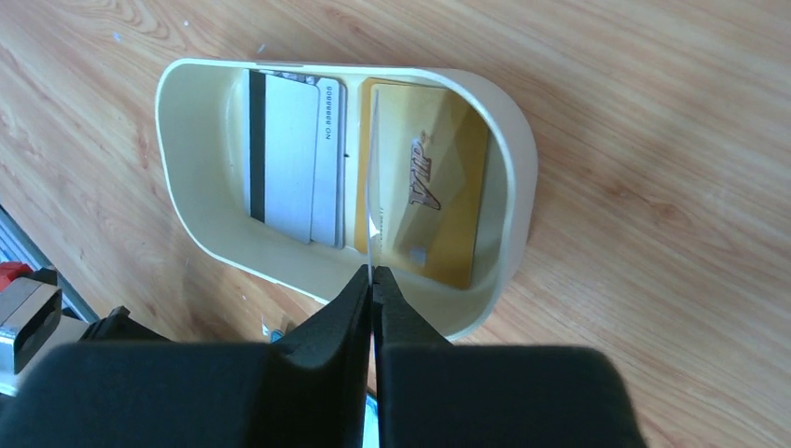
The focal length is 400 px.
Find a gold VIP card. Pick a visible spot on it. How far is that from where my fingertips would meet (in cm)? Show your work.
Where the fingertips would meet: at (375, 274), depth: about 14.9 cm
Gold VIP card: at (429, 134), depth: about 16.5 cm
Forward = object depth - fingertip depth = 16.5 - 14.9 = 1.6 cm
Right of the fingertips: about 2.2 cm
Down from the fingertips: about -5.5 cm
Straight-line distance = sqrt(forward^2 + right^2 + down^2) = sqrt(1.6^2 + 2.2^2 + (-5.5)^2) = 6.1 cm
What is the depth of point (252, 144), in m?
0.226
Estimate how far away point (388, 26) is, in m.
0.170
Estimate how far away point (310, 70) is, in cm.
17.9
